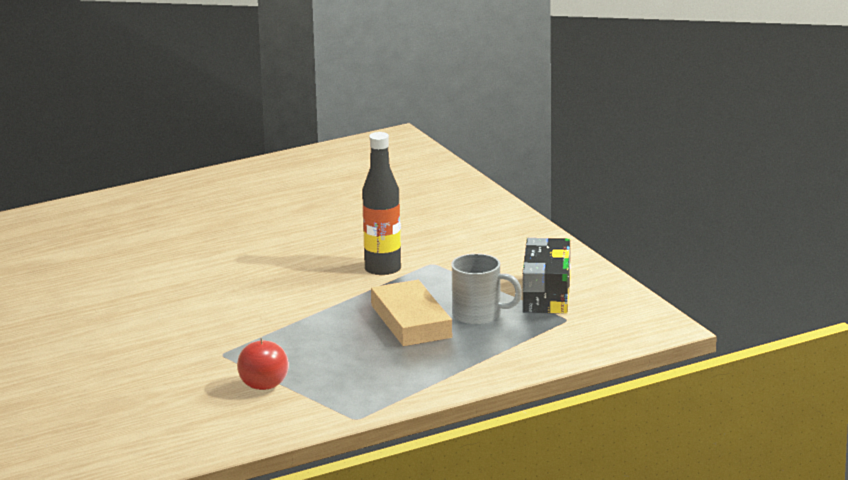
need distance the point at (393, 252) to the box near (546, 275)
Give it in m. No need to be exact.
0.3 m

The mug near (479, 288) further away than the point at (664, 15)? Return a boolean.
false

How far is the point at (454, 421) from where the picture was taken in m? No need to be exact.
3.9 m

Give me the depth of the box near (546, 275). Give it in m. No need to be exact.
4.1 m

